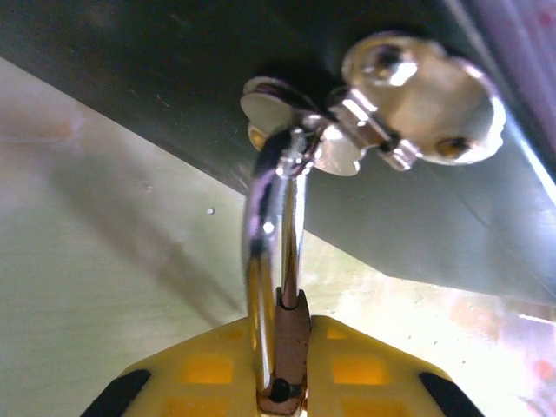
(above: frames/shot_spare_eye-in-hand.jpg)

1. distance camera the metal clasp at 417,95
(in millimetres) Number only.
43
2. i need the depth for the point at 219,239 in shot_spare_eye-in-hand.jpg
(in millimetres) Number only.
109
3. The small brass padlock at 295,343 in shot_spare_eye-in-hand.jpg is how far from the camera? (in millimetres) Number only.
79
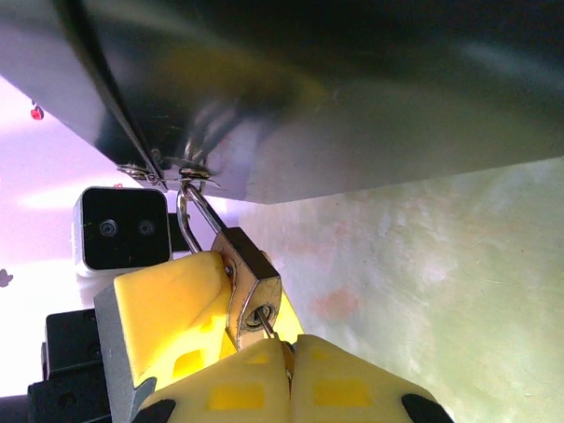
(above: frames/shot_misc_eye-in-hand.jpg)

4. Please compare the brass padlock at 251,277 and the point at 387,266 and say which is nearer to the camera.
brass padlock at 251,277
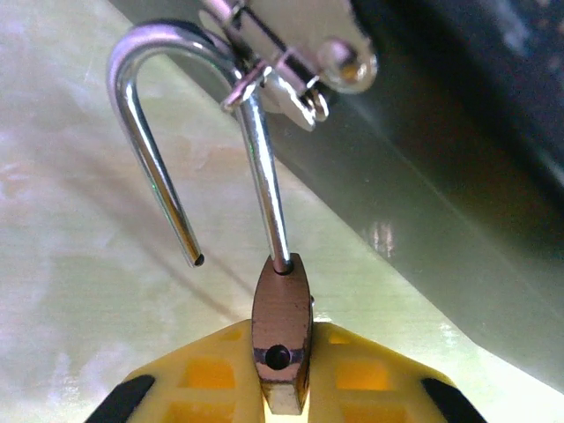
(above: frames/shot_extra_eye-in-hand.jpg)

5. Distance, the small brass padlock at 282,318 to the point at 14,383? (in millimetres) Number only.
89
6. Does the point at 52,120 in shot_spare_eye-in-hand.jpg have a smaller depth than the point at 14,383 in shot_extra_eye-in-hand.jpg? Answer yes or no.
yes
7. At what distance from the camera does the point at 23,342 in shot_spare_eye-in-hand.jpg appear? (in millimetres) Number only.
79
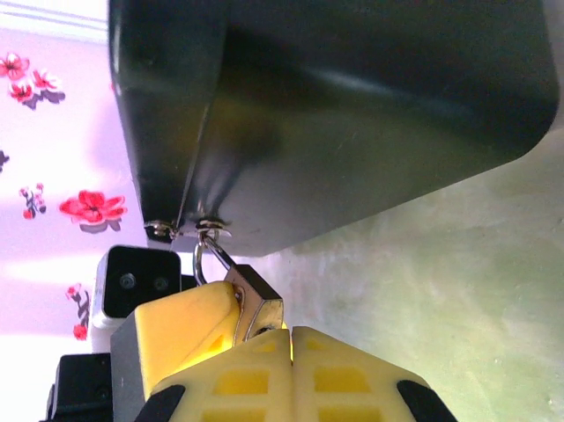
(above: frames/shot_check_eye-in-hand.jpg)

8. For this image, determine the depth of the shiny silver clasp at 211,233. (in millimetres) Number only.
160
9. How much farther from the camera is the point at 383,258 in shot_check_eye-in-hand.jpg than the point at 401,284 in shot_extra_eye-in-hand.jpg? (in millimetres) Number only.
28
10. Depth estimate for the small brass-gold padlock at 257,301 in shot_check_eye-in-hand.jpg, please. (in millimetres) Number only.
105
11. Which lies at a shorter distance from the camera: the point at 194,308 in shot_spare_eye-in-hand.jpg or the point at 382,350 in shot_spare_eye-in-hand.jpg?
point at 382,350 in shot_spare_eye-in-hand.jpg
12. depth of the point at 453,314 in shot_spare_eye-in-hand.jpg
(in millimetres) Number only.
199
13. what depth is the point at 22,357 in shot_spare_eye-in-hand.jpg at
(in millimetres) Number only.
79
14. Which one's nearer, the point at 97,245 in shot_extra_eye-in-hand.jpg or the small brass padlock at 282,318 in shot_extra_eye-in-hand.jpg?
small brass padlock at 282,318 in shot_extra_eye-in-hand.jpg
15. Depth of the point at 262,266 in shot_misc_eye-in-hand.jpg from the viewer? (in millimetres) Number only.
108
